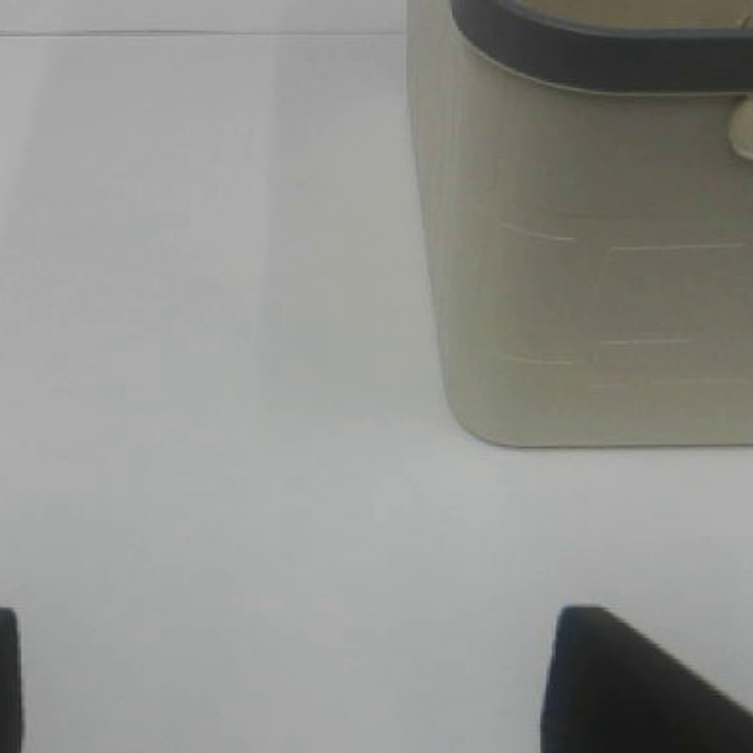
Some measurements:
Is the beige bin near (x=663, y=250) less than 60 centimetres from the gripper's fingertips?
A) No B) Yes
B) Yes
